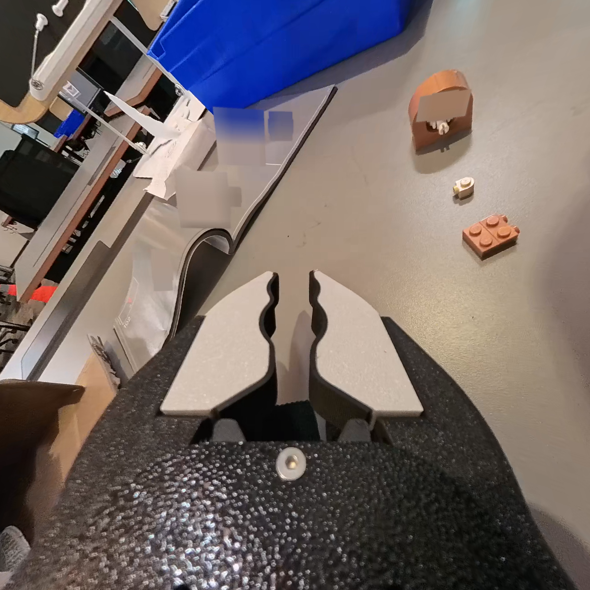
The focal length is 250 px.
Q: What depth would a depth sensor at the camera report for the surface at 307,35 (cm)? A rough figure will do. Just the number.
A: 24
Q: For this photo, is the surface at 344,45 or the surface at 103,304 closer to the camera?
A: surface at 344,45
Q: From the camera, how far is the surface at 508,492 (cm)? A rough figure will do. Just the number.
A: 5
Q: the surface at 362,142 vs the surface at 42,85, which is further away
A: surface at 42,85
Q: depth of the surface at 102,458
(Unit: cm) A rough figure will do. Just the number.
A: 5
